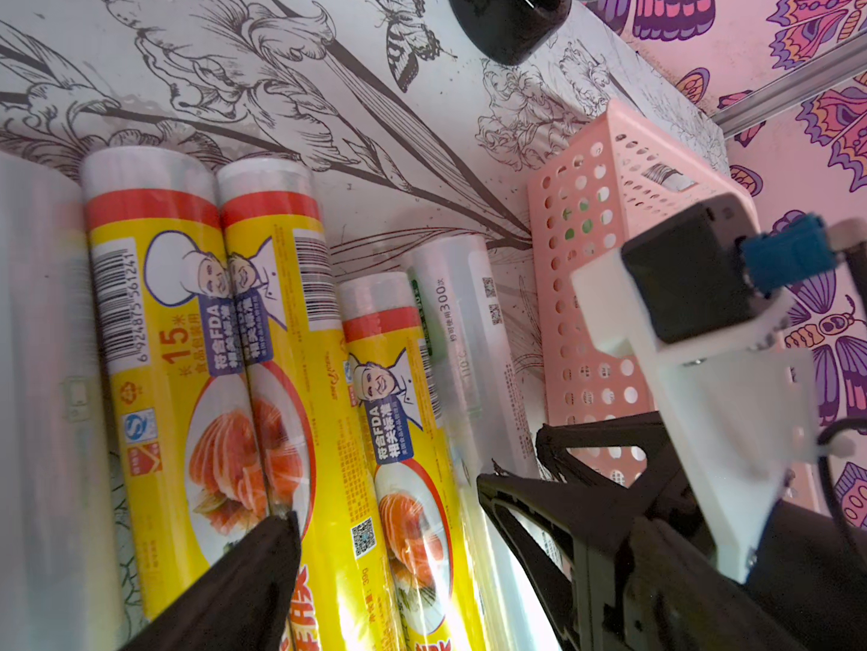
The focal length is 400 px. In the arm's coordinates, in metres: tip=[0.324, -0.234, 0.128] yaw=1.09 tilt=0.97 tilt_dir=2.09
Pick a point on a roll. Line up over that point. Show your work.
Roll: at (344, 613)
Spot straight below the gripper: (341, 505)
Error right in the picture ≈ 0.004 m
Error up in the picture ≈ -0.034 m
Picture right, in the arm's axes = (cos(yaw), sin(yaw)) = (cos(1.09), sin(1.09)) = (0.462, 0.887)
Picture up, in the arm's axes = (-sin(yaw), cos(yaw)) = (-0.887, 0.462)
Move = error right * picture right + error up * picture up = 0.004 * (0.462, 0.887) + (-0.034) * (-0.887, 0.462) = (0.032, -0.012) m
Goal = tip + move = (0.324, -0.234) + (0.032, -0.012) = (0.356, -0.246) m
Length of the move = sqrt(0.032^2 + (-0.012)^2) = 0.034 m
Already lined up (within 0.02 m)? 0.034 >= 0.02, so no
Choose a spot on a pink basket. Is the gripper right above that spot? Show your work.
Pink basket: at (632, 165)
Spot straight below the gripper: (341, 505)
Error right in the picture ≈ 0.195 m
Error up in the picture ≈ 0.210 m
Picture right, in the arm's axes = (cos(yaw), sin(yaw)) = (cos(1.09), sin(1.09)) = (0.462, 0.887)
Picture up, in the arm's axes = (-sin(yaw), cos(yaw)) = (-0.887, 0.462)
Move = error right * picture right + error up * picture up = 0.195 * (0.462, 0.887) + 0.210 * (-0.887, 0.462) = (-0.096, 0.270) m
Goal = tip + move = (0.324, -0.234) + (-0.096, 0.270) = (0.228, 0.036) m
Length of the move = sqrt((-0.096)^2 + 0.270^2) = 0.287 m
Lined up (within 0.02 m)? 0.287 >= 0.02, so no
